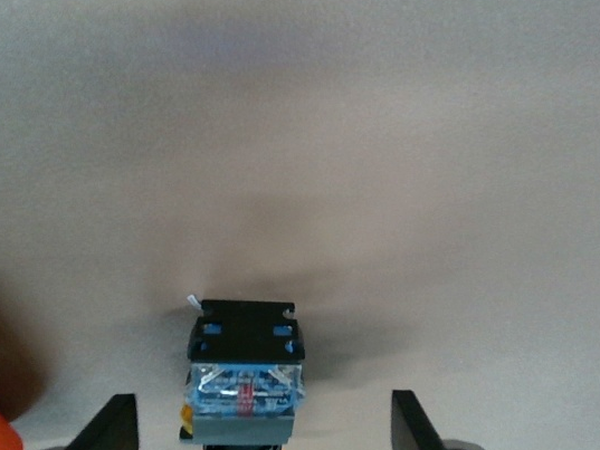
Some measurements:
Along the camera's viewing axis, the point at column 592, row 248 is six inches out.
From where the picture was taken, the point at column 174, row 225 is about five inches away.
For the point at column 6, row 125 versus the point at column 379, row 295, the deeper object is the point at column 379, row 295.
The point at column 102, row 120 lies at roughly four inches from the camera.
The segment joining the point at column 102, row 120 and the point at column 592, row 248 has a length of six inches.
